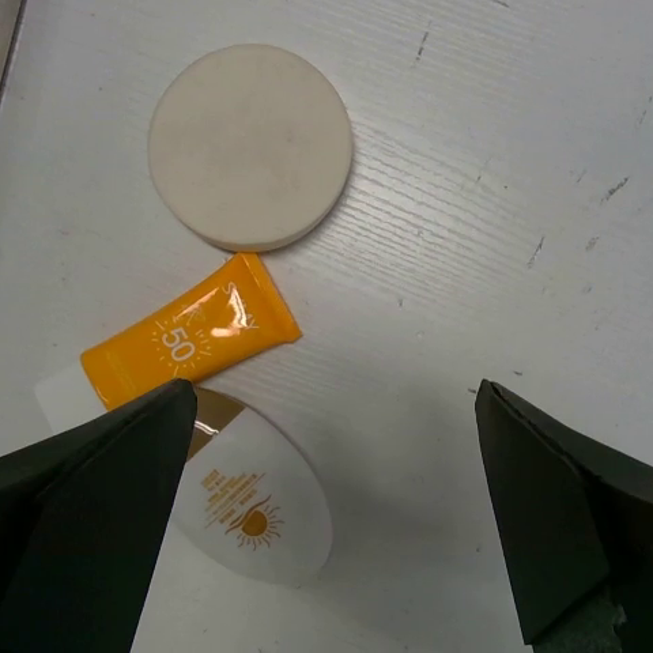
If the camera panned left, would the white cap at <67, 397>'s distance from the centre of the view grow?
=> no
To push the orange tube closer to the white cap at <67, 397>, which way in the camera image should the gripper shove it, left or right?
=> left
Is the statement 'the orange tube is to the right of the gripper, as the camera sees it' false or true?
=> false
